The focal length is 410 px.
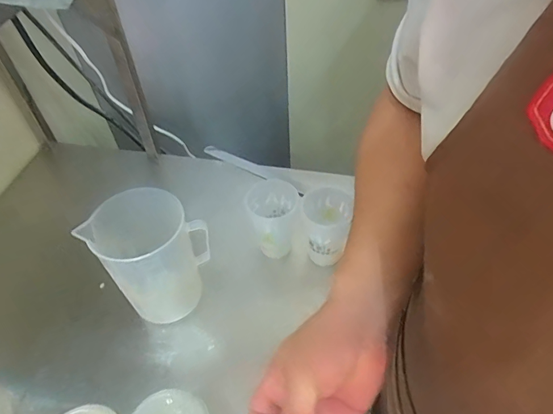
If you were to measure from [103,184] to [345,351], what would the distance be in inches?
36.98

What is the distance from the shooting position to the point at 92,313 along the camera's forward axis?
0.703 metres

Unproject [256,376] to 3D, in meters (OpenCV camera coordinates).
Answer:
(-0.030, 0.260, 0.631)

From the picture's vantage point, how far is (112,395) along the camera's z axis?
2.015 ft

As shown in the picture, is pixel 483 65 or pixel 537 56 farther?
pixel 483 65

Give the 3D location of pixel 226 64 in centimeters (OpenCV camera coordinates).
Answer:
(-16.4, -47.3, 136.6)

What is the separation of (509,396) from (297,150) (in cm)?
147.2

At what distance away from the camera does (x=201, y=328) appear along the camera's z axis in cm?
68.7

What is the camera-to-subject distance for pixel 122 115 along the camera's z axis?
106.8 centimetres

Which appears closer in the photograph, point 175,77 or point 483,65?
point 483,65

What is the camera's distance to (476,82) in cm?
25.8

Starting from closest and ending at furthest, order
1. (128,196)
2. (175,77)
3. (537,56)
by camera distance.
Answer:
1. (537,56)
2. (128,196)
3. (175,77)

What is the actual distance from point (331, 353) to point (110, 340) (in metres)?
0.472

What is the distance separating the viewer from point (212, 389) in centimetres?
61.4

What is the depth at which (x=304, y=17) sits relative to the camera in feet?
4.287

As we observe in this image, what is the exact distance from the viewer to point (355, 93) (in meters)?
1.575

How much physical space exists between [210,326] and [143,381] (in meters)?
0.130

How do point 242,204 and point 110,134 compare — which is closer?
point 242,204

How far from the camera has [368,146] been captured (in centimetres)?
41.4

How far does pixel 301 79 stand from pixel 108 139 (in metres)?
0.676

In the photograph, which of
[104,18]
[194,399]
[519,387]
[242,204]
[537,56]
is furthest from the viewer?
[242,204]

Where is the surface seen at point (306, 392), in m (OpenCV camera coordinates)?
(0.024, 0.145, 0.323)

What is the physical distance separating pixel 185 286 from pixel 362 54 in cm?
119.3
